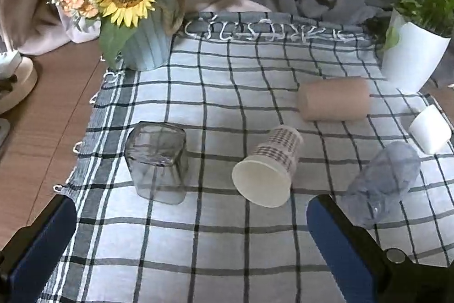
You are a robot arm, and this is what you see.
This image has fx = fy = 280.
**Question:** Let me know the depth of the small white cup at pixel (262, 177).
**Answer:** 30.3 cm.

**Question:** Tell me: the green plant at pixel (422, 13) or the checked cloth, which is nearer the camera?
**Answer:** The checked cloth.

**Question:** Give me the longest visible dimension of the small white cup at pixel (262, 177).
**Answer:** 9.8 cm.

